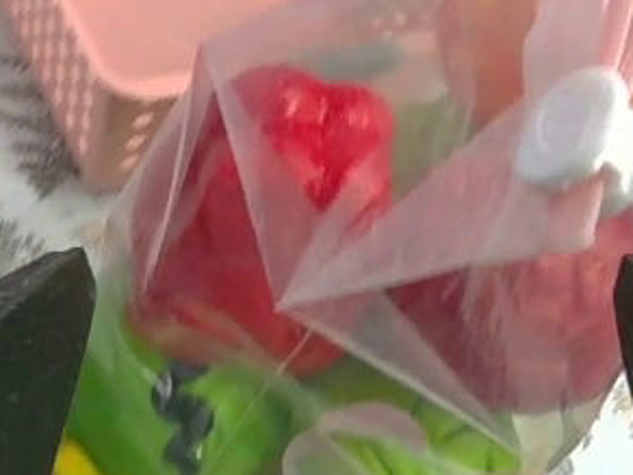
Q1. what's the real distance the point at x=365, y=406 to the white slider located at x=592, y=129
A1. 103 mm.

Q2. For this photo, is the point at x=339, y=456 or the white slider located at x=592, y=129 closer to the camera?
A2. The white slider located at x=592, y=129.

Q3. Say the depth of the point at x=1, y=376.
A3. 117 mm.

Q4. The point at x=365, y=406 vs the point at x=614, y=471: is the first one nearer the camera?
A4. Yep.

